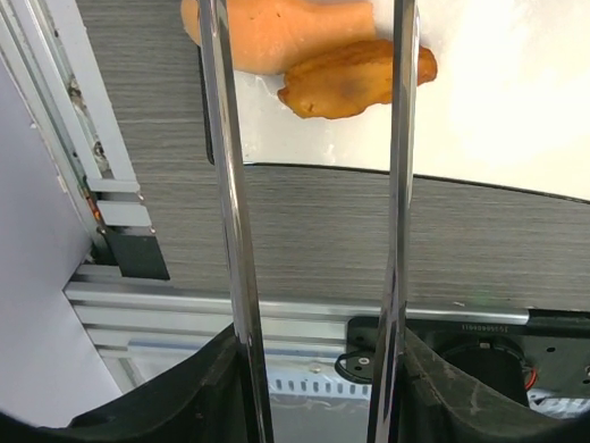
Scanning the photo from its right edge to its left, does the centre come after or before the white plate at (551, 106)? After
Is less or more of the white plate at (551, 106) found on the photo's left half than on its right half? Less
